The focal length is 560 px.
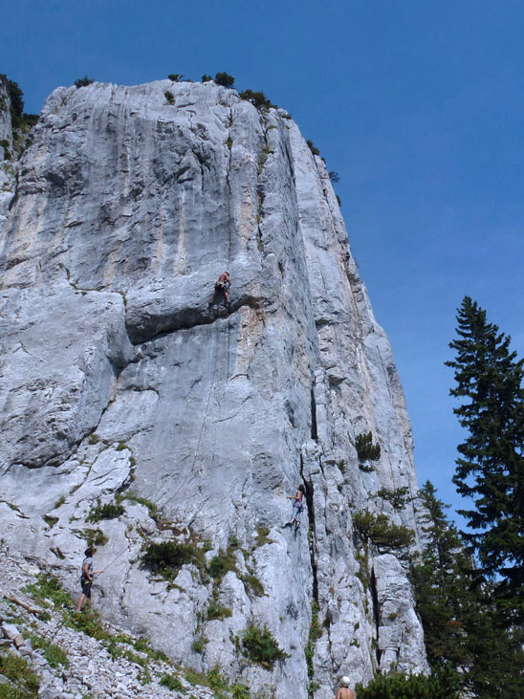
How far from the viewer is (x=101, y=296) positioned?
92.9 ft

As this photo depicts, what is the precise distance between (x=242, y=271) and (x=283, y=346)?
4.65 meters

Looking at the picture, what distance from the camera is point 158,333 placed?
27.3 metres

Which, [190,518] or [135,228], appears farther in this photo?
[135,228]

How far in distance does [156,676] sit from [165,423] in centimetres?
1218

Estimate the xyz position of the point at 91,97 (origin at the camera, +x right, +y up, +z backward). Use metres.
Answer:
(-11.01, 16.30, -38.61)

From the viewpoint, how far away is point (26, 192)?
33.9 m

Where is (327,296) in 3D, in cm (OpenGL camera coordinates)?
(504, 397, -4313)

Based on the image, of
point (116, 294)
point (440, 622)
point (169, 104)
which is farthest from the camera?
point (169, 104)

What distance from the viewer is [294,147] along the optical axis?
5609cm

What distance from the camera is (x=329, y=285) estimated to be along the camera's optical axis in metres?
44.1

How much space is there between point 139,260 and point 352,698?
22773 mm

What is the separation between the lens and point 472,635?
2379cm

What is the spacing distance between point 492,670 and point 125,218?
2851 cm

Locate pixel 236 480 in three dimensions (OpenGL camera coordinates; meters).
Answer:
(-0.94, -4.91, -20.80)

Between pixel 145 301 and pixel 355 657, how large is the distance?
59.5 feet

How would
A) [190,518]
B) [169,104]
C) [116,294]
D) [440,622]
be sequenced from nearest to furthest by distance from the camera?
[190,518], [440,622], [116,294], [169,104]

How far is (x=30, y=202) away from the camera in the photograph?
33.4 m

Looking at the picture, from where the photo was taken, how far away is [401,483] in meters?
40.0

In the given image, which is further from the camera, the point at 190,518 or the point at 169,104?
the point at 169,104

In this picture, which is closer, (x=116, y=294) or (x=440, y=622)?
(x=440, y=622)

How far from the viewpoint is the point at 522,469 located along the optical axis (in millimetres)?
24690

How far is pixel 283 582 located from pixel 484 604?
13031 mm
